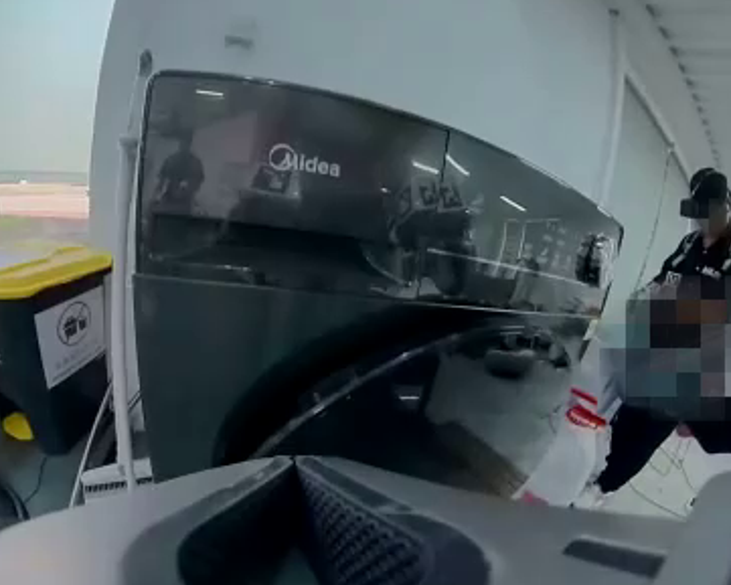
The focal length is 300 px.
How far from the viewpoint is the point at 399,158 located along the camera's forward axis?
0.204m

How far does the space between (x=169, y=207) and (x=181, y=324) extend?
0.263 ft

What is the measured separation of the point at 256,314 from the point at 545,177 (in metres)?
0.279

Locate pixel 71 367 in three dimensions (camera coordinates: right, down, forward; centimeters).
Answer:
(-73.6, 18.9, 53.6)

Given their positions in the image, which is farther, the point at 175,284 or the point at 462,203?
the point at 462,203

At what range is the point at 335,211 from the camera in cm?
19.8

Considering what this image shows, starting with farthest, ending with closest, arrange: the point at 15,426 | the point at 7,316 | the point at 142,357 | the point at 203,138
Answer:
the point at 15,426 → the point at 7,316 → the point at 142,357 → the point at 203,138

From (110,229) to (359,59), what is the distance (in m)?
0.897

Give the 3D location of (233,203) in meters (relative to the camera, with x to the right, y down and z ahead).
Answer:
(-0.079, -0.056, 0.172)

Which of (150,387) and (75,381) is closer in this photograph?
(150,387)

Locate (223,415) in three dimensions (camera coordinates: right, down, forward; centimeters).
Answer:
(-11.1, 10.1, 21.6)

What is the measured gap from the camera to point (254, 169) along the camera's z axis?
0.171 meters

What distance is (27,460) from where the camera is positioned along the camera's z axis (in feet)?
1.369

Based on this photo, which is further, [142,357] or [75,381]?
[75,381]

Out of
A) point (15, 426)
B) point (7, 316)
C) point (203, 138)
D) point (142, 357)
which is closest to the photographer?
point (203, 138)

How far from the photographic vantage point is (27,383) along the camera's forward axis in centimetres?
42.3

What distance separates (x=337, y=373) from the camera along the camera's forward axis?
0.736 feet

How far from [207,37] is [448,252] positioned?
0.904 m

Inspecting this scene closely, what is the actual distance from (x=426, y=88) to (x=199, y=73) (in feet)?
3.362

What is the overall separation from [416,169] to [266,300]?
138 mm

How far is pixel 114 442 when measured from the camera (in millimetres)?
556

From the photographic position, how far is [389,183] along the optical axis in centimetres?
20.6

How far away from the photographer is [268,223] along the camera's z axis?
184 mm
